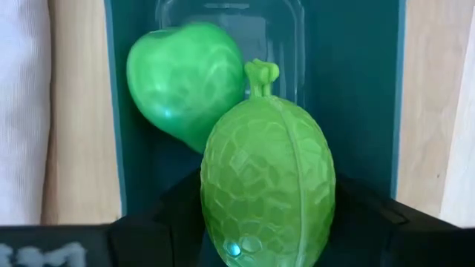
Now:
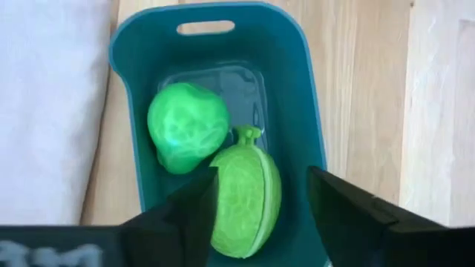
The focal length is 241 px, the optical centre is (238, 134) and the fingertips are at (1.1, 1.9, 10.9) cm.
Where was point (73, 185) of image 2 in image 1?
[22, 180]
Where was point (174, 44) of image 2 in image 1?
out of view
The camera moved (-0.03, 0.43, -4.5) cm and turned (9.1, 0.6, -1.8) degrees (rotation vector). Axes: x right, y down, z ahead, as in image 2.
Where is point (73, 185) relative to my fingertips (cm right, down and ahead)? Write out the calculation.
Same point in image 1: (22, 180)
Lens distortion: small
Corrected for the turn = (22, 180) rotated by (-9.1, -0.6, 1.8) degrees = (6, 215)
Shift in x = 6 − 73 = -67 px
Pixels from centre = 6 − 238 = -232 px
Depth = (focal length × move right − pixels from centre × move ahead) / shift = (241 × (-0.03) − (-232) × (-4.5)) / (-67) = (-7.23 − 1044) / (-67) = -1051.23 / (-67) = 15.7 cm
Right of the camera ≈ -10.9 cm
Down from the camera ≈ 3.3 cm
Offset = (right, down, depth) − fingertips = (-10.9, 3.3, 15.7) − (1.1, 1.9, 10.9) = (-12.0, 1.4, 4.8) cm
Between the fingers? no
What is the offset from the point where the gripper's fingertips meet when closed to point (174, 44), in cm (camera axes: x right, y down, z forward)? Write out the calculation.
Same point in image 1: out of view, so can't triangulate
Depth ≈ 14.7 cm
Right of the camera = (x − centre x) × depth / focal length = (174 − 238) × 14.7 / 241 = -3.9 cm
Down from the camera = (y − centre y) × depth / focal length = (44 − 134) × 14.7 / 241 = -5.5 cm
Offset = (right, down, depth) − fingertips = (-3.9, -5.5, 14.7) − (1.1, 1.9, 10.9) = (-5.0, -7.4, 3.8) cm
Between the fingers? no
